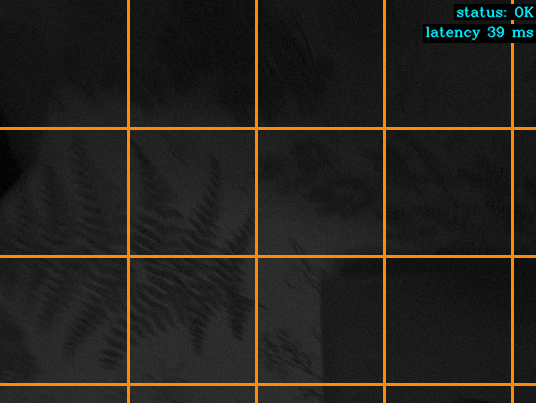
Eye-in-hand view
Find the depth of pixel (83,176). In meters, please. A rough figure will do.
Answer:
0.26
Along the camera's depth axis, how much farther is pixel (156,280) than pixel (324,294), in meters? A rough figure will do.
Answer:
0.03
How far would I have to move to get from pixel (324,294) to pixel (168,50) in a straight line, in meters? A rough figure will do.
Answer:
0.12
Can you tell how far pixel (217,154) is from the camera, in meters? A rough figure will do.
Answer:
0.24
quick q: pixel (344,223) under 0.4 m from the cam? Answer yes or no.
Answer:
Yes.
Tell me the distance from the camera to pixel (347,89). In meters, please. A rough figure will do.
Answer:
0.22
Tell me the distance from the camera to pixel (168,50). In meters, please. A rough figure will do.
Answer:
0.25
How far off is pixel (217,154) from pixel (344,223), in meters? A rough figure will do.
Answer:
0.06
